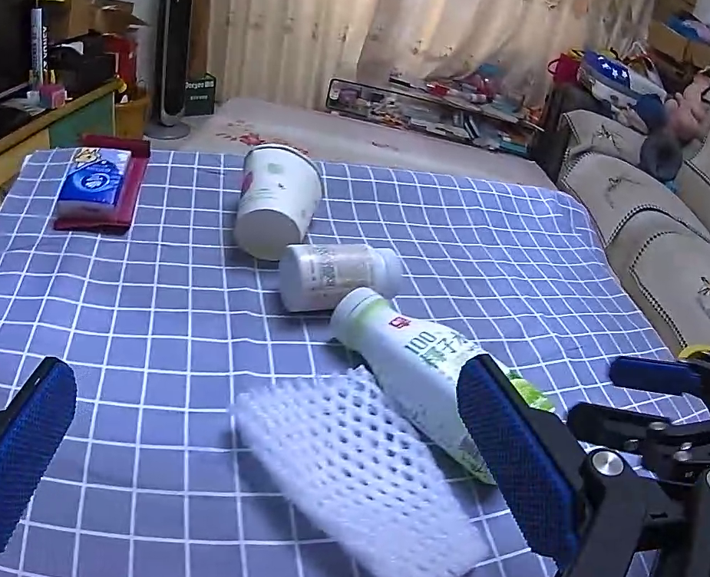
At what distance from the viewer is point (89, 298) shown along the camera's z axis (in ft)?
0.954

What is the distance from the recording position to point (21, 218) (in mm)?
332

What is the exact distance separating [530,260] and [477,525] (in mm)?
310

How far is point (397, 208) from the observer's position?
0.485m

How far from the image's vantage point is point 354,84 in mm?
2565

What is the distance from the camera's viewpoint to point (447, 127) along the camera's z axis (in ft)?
8.112

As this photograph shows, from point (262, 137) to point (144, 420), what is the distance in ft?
6.330

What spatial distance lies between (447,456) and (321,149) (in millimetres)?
1887

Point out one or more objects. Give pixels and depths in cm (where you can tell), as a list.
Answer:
- blue tissue pack (94, 187): 34.6 cm
- sofa (672, 235)
- white foam net sleeve (358, 481)
- small white bottle (338, 275): 32.1 cm
- tipped paper cup (277, 201): 35.2 cm
- blue checked tablecloth (189, 343): 28.7 cm

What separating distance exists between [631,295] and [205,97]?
2347 mm

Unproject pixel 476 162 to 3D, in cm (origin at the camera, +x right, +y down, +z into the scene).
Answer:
(62.6, -61.1, 226.9)

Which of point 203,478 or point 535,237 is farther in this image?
point 535,237

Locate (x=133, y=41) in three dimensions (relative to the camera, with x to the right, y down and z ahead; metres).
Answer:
(-1.038, -1.191, 1.869)

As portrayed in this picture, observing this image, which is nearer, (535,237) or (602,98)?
(535,237)

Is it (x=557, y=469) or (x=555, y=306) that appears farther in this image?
(x=555, y=306)

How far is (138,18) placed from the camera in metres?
1.909

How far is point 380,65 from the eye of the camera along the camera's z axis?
2.661 metres

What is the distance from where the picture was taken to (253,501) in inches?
8.57
